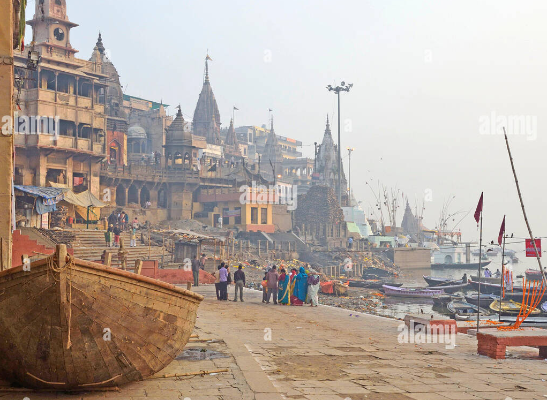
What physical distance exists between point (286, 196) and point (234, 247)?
23.1 m

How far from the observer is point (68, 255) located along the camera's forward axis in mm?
6103

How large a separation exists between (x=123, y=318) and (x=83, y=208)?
3536 cm

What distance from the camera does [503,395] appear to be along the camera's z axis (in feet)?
23.7

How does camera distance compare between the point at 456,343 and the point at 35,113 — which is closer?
the point at 456,343

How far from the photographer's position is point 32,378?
6.32 metres

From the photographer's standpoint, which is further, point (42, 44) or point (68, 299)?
point (42, 44)

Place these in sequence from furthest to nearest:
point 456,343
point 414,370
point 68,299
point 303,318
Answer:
point 303,318
point 456,343
point 414,370
point 68,299

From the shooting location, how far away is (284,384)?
7.38 m

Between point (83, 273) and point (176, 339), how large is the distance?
69.8 inches

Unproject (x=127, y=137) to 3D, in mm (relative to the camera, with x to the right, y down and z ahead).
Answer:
(-16418, -6959, 64466)

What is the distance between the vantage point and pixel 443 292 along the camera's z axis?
39.9m

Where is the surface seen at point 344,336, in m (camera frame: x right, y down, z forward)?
(1.53, 2.94, 12.24)

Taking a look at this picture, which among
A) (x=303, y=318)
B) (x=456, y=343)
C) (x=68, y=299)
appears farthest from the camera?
(x=303, y=318)

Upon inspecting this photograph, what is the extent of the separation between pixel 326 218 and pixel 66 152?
38.3 m

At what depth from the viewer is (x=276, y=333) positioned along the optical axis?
485 inches

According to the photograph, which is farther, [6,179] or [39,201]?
[39,201]

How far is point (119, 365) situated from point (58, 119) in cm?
3731

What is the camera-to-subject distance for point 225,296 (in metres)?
19.8

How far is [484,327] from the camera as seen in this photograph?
39.0 feet

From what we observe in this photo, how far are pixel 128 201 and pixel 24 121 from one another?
1448 centimetres

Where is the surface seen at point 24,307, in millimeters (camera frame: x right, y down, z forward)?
(-2689, 1159, 6137)

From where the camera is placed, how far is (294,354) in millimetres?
9672
